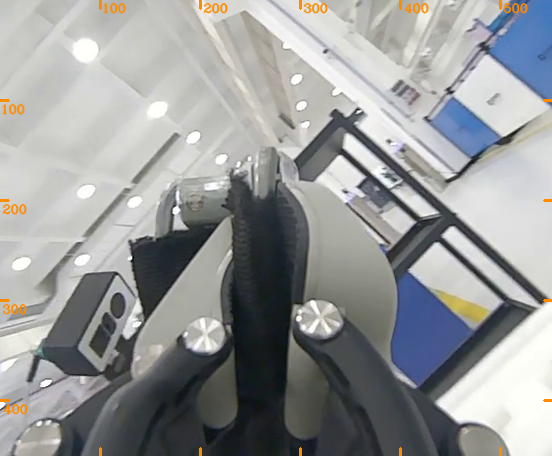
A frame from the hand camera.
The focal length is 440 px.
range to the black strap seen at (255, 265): 0.4 ft.
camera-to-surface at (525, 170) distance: 13.1 ft.
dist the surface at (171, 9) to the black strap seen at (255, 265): 18.2 ft.
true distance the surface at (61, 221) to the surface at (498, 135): 19.4 ft.
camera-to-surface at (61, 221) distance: 19.9 ft.
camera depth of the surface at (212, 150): 23.8 ft.
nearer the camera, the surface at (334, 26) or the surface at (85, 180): The surface at (334, 26).
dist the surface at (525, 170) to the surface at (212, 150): 15.6 ft.
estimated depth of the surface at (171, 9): 16.1 ft.
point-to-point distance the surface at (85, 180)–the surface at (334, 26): 12.4 ft.
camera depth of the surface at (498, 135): 17.6 ft.
